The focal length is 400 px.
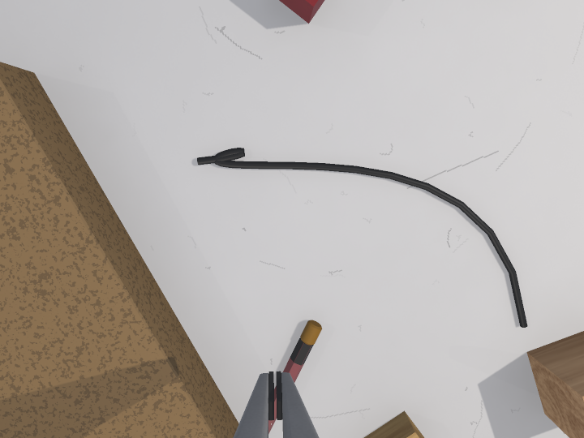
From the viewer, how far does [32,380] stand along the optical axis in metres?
0.19

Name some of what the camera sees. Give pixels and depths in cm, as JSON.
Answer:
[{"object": "pencil", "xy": [299, 356], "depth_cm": 22.4}]

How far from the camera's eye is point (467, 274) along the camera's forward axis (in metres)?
0.23

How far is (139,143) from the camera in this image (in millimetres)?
209

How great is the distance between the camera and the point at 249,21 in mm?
202

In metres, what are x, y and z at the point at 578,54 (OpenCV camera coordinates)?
(0.150, -0.086, 0.212)

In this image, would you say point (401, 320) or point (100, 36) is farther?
point (401, 320)

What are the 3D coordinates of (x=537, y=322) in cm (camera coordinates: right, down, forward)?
(14.4, 6.1, 23.7)

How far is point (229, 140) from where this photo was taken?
0.692 ft

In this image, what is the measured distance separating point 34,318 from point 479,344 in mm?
236

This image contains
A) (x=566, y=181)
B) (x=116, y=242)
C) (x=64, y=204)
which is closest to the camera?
(x=64, y=204)

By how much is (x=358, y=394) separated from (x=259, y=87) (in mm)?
183

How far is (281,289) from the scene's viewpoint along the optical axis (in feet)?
0.74

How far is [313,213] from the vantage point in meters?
0.22

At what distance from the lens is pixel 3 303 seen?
18.4 centimetres

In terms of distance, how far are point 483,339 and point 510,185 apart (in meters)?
0.09

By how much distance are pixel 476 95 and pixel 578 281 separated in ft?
0.41
